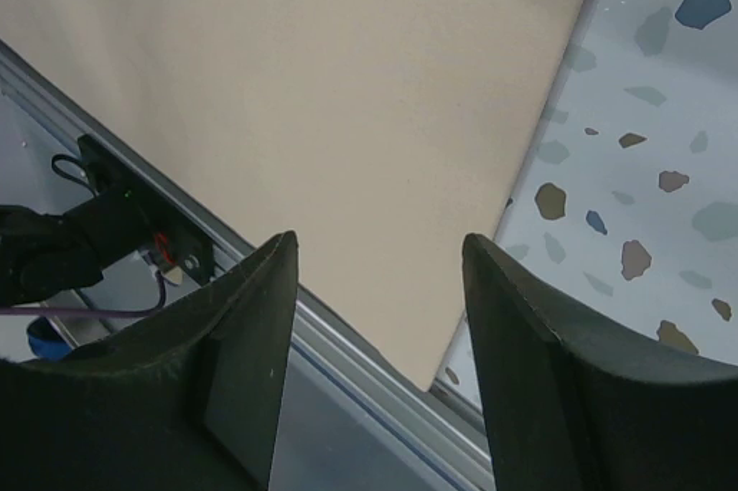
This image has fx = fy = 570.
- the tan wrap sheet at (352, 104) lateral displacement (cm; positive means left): 1.5
